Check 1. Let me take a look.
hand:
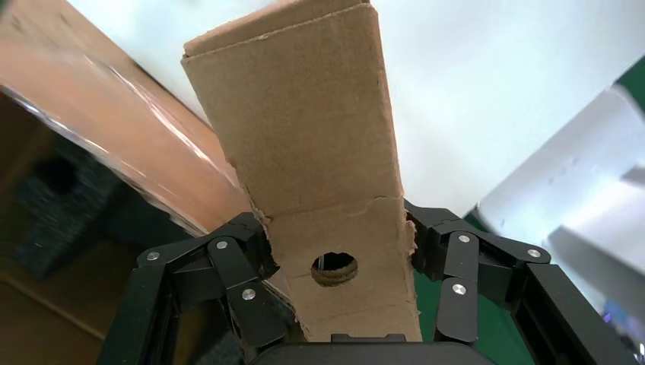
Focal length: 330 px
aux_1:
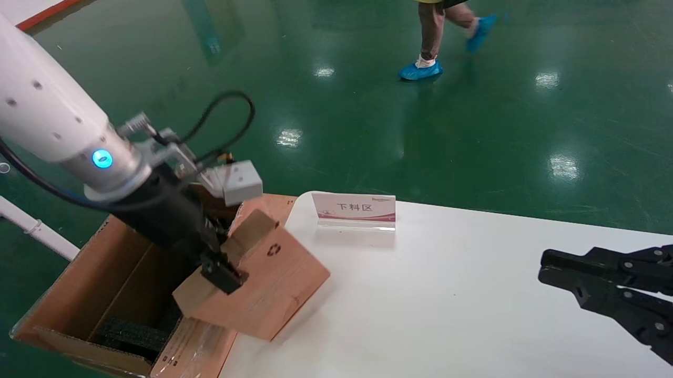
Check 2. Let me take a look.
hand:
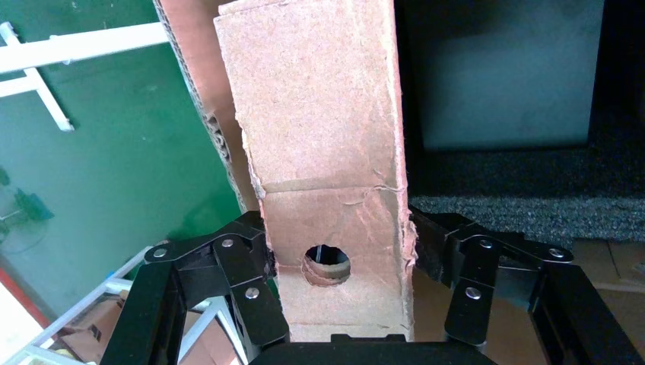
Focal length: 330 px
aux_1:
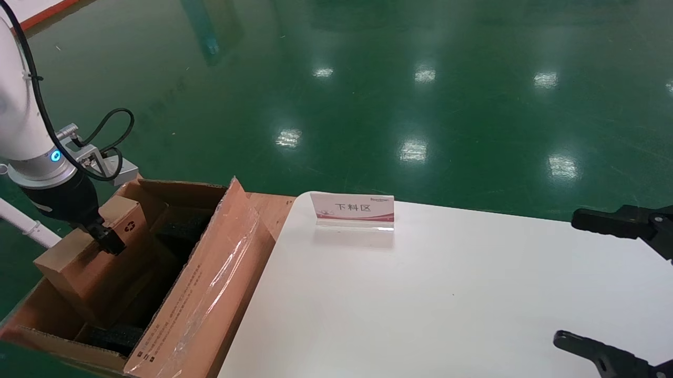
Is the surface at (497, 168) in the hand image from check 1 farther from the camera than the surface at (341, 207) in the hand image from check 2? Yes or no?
yes
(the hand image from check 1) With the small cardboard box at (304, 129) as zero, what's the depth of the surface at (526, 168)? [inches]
31.8 inches
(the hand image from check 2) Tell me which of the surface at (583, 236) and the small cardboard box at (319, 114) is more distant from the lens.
the surface at (583, 236)
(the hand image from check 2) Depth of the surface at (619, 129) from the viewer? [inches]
12.0 inches
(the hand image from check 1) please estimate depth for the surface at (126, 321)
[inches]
3.3 inches
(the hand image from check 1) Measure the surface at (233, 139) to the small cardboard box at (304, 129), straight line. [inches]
0.9 inches
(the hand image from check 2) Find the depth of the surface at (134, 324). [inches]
3.3 inches
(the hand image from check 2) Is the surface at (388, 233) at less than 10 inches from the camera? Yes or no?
yes
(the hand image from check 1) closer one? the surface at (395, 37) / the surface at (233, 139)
the surface at (233, 139)
